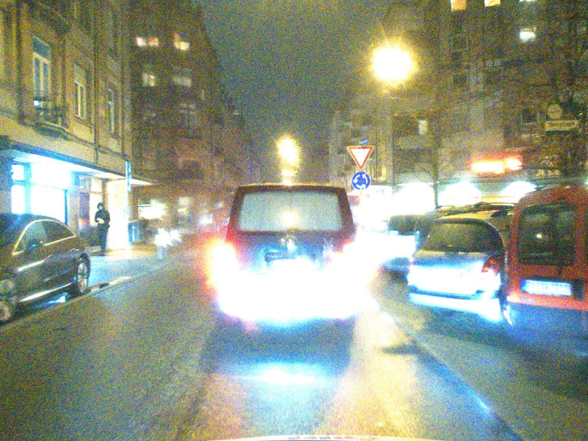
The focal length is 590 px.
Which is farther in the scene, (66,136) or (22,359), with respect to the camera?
(66,136)

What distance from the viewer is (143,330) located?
808 centimetres

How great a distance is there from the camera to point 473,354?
23.4 ft

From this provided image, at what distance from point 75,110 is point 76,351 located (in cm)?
1744

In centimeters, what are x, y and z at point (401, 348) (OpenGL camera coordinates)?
(133, -151, -731)

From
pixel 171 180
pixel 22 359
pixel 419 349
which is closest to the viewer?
pixel 22 359

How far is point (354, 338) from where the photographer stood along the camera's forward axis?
772cm

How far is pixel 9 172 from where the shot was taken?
55.0ft

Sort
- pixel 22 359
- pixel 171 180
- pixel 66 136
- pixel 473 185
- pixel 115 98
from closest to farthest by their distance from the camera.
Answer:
pixel 22 359 → pixel 66 136 → pixel 115 98 → pixel 473 185 → pixel 171 180

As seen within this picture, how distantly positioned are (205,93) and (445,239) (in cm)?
5392

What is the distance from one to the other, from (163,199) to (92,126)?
27667 mm

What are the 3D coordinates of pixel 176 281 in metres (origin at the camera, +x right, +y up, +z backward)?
(-2.83, -1.40, -14.42)

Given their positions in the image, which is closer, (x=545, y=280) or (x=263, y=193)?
(x=545, y=280)

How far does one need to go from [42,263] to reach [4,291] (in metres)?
1.39

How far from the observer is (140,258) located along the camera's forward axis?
20979 mm

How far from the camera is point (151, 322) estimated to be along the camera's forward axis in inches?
345

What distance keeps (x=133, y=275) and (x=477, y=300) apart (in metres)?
10.5

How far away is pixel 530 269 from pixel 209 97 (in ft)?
193

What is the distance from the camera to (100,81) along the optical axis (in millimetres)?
25246

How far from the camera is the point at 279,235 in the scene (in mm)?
7462

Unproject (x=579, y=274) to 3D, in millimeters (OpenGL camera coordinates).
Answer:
(2600, -469, -5374)

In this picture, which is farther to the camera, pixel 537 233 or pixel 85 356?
pixel 85 356

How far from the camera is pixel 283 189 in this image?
24.8 ft
